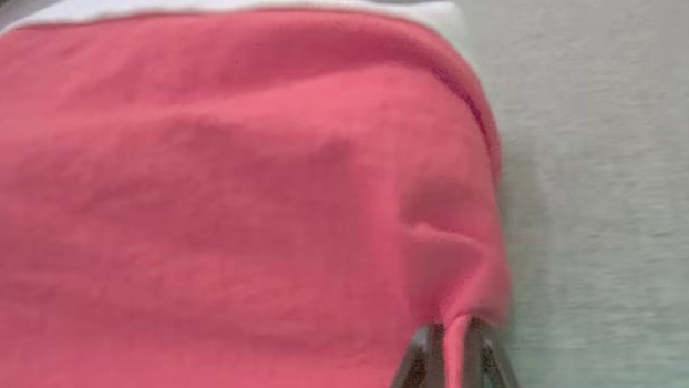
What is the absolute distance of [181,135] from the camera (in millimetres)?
114

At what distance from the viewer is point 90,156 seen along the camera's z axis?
11.5cm

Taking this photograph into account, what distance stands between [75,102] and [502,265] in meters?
0.097

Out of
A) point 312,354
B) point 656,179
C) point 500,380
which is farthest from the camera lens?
point 656,179

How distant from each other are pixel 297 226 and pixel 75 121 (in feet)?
0.171

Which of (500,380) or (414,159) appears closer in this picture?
(500,380)

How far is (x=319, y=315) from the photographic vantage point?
0.101 metres

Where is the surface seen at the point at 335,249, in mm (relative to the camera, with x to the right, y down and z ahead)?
(-2, 11, 105)

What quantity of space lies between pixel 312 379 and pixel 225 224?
34 mm

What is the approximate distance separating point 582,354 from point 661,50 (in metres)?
0.117

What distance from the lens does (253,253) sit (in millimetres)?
107

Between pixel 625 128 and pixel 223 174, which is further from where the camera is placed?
pixel 625 128

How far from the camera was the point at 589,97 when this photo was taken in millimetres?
154

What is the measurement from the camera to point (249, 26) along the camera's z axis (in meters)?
0.130

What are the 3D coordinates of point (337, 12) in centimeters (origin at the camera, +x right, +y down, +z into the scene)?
(-0.1, -3.9, 13.0)

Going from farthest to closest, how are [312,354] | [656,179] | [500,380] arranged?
[656,179]
[312,354]
[500,380]

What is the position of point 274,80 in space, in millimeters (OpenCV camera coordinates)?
(-14, -23, 127)

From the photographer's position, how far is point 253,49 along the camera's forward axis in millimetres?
129

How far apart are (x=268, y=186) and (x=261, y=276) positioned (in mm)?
17

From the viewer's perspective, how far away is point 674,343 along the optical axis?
88 millimetres

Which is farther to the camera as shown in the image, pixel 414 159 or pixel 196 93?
pixel 196 93

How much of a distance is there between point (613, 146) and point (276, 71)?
8.3 cm

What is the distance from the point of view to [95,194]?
0.113 m
